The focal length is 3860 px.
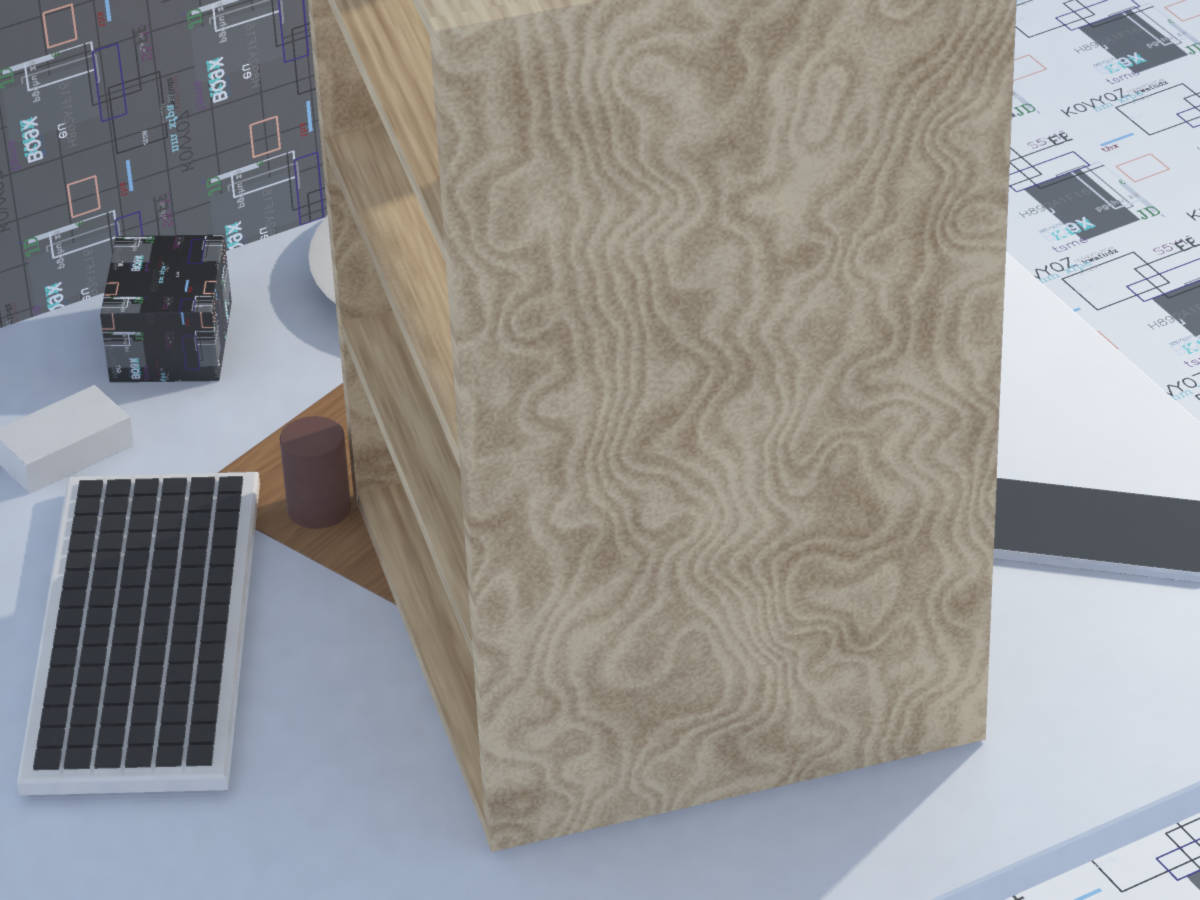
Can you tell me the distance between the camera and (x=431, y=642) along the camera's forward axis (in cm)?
248.0

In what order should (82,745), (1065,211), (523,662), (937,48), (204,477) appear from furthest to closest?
(1065,211), (204,477), (82,745), (523,662), (937,48)

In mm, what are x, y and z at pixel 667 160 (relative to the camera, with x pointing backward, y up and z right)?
(-2071, 155, 36)

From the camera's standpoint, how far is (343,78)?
240.0 centimetres

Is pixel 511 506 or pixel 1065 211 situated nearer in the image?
pixel 511 506

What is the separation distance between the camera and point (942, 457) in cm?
225.7

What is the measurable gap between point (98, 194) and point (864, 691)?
2.944 feet

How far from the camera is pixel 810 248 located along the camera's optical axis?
2136 millimetres

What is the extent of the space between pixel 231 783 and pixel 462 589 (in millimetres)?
220

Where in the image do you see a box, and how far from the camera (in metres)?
(166, 308), 2.694 metres

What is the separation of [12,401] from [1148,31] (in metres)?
2.22

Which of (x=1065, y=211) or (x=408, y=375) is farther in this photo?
(x=1065, y=211)

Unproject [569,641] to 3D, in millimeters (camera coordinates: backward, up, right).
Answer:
(-2261, -112, -18)

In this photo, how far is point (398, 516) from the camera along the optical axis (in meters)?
2.58

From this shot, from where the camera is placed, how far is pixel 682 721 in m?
2.33

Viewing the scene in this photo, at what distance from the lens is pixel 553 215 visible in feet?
6.80

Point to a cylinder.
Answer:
(315, 472)

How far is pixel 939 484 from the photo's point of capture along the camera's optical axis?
2.27 metres

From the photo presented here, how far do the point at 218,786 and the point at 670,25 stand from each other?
2.072 ft
